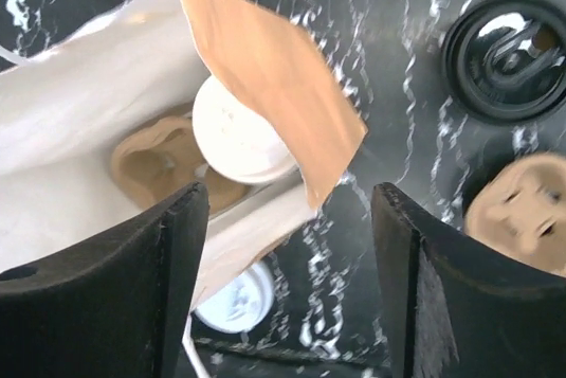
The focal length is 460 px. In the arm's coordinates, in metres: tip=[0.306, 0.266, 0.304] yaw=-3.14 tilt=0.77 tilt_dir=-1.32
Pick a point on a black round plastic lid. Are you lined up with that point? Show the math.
Black round plastic lid: at (510, 43)
Spot straight below the gripper: (370, 116)
Offset right in the image: about 0.098 m
Offset up in the image: about 0.058 m
Image right, in the arm's axes = (cos(yaw), sin(yaw)) = (cos(-3.14), sin(-3.14)) = (-1.000, -0.002)
Image up, in the arm's axes = (-sin(yaw), cos(yaw)) = (0.002, -1.000)
Move = offset right * image right + offset up * image up = 0.098 * (-1.000, -0.002) + 0.058 * (0.002, -1.000) = (-0.098, -0.058) m
New position = tip + move = (0.306, 0.266) + (-0.098, -0.058) = (0.208, 0.208) m
Length of the move = sqrt((-0.098)^2 + (-0.058)^2) = 0.114 m
Lined up (within 0.02 m)? 0.114 >= 0.02, so no
